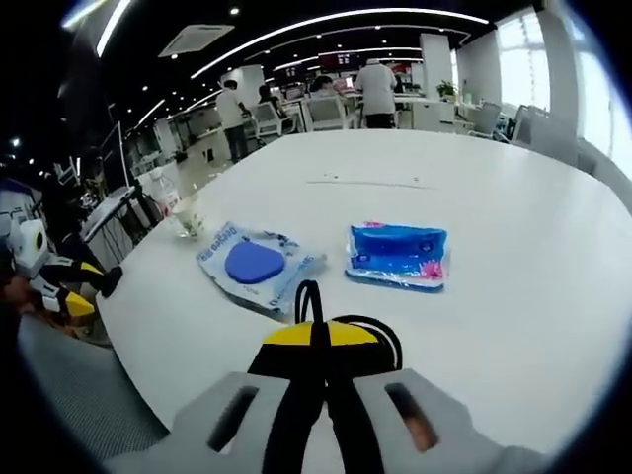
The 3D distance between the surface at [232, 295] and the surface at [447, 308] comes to 284 millimeters.
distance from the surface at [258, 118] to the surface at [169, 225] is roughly 2877 millimeters
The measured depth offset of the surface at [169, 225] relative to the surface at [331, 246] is 181 millimeters.
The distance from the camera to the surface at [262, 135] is 2855 millimeters.
